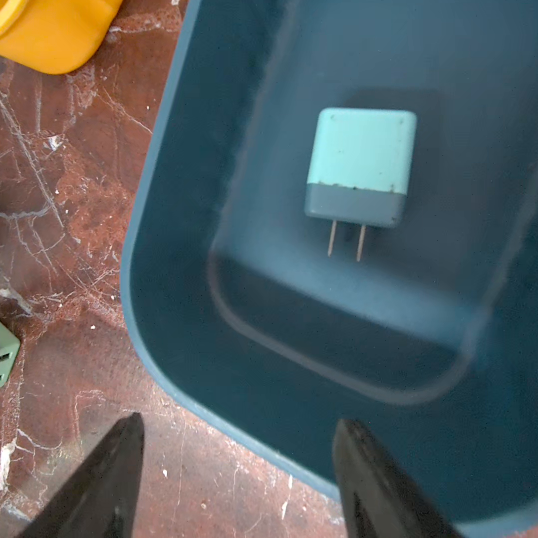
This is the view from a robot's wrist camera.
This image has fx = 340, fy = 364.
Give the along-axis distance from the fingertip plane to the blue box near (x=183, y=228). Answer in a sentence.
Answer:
To be level with the blue box near (x=183, y=228), the gripper must still advance 8.9 cm.
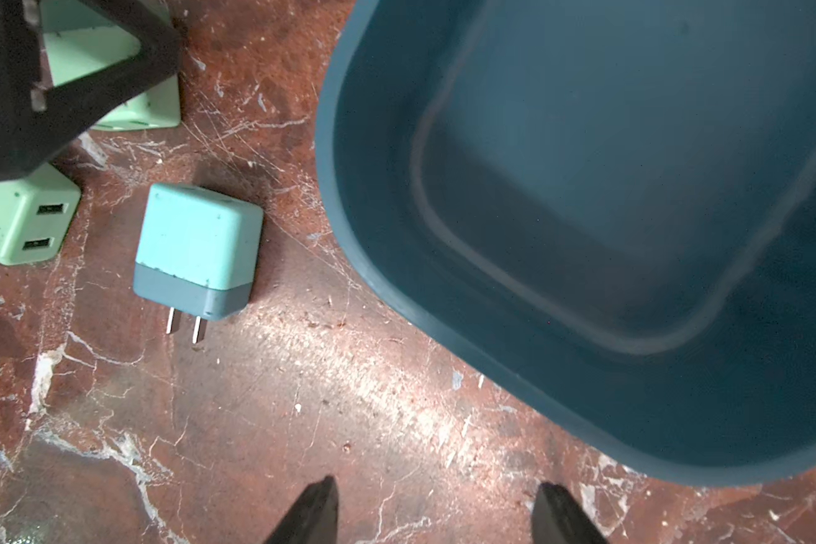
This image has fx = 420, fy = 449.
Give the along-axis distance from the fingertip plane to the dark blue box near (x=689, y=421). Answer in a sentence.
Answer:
To be level with the dark blue box near (x=689, y=421), the gripper must still advance 3.3 cm.
